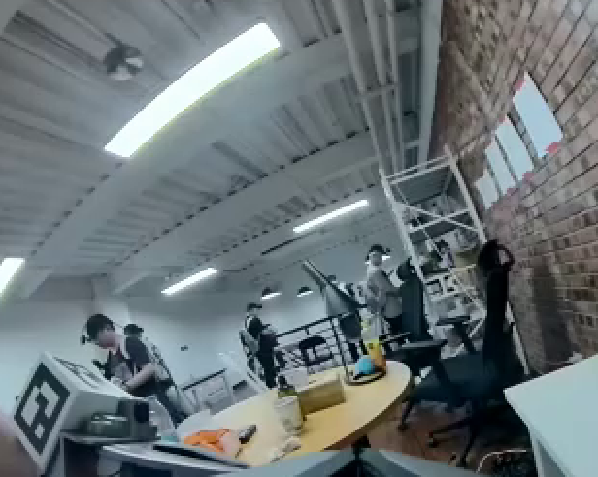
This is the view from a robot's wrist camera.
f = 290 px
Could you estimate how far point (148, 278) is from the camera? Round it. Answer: 567 centimetres
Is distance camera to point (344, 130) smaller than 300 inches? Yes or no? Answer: yes
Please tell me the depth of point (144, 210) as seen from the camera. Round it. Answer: 393 centimetres
